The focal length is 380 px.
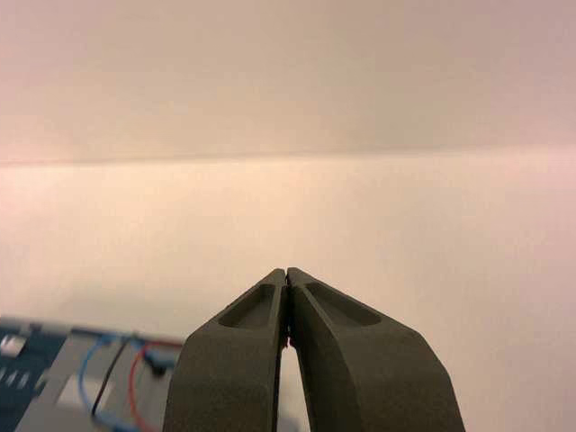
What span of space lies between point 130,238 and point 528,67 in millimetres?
598

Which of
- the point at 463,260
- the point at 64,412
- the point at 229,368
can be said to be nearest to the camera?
the point at 229,368

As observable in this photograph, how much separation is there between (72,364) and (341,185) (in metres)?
0.422

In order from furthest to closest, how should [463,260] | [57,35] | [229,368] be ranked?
[57,35], [463,260], [229,368]

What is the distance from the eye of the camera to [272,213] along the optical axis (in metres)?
0.576

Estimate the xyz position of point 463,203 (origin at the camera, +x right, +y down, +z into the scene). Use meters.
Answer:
(0.241, -0.017, 0.539)

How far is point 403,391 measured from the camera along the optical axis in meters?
0.071

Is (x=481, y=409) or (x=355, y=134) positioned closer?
(x=481, y=409)

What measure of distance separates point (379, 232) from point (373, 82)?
20.9 centimetres

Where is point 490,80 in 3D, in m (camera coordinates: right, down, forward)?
(0.266, -0.178, 0.514)

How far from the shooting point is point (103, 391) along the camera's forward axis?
0.335 metres

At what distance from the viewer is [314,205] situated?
575mm

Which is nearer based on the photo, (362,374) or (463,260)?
(362,374)

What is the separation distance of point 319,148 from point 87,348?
43.9cm

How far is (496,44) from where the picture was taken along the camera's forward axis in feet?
1.576

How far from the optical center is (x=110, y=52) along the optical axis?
559 mm

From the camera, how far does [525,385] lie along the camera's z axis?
37.5cm

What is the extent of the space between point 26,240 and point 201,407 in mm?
692

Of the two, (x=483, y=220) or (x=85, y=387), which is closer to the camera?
(x=85, y=387)

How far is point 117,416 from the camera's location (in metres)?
0.319

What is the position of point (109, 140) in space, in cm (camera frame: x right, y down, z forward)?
(-33.0, -13.9, 68.7)

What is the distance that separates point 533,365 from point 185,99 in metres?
0.563

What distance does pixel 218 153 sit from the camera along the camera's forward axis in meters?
0.672
